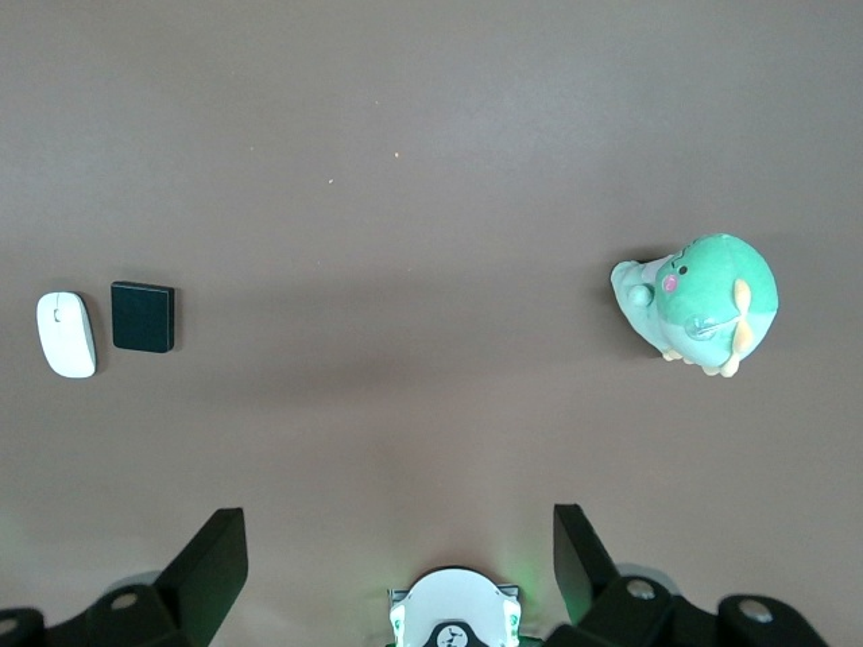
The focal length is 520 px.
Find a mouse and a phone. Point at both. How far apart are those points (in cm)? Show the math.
Mouse: pixel (65, 334), depth ~ 64.9 cm
Phone: pixel (142, 317), depth ~ 64.3 cm
Gap across the image ~ 10.3 cm
Depth gap = 64.9 - 64.3 = 0.6 cm
Straight-line distance = sqrt(gap across the image**2 + depth gap**2) = sqrt(10.3**2 + 0.6**2) = 10.3 cm
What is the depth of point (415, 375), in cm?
66.7
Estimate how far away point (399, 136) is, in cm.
59.5
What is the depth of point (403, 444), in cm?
69.2
